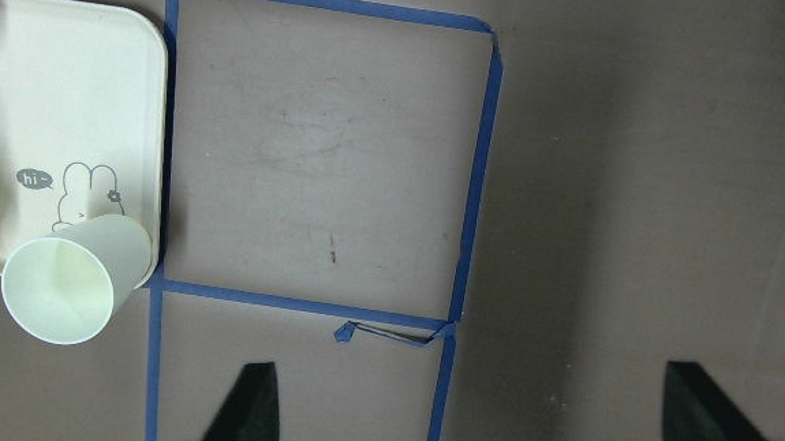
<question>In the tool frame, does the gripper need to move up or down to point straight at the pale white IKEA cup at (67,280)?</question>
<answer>It's down.</answer>
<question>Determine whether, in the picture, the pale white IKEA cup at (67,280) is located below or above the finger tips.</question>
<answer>The pale white IKEA cup at (67,280) appears above the finger tips in the picture.</answer>
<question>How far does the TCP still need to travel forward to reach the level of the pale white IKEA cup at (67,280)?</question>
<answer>About 12.1 in along the axis.</answer>
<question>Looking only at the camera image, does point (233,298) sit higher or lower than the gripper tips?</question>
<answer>Point (233,298) is higher in the camera image.</answer>
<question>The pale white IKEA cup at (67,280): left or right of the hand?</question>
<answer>I'd say left.</answer>
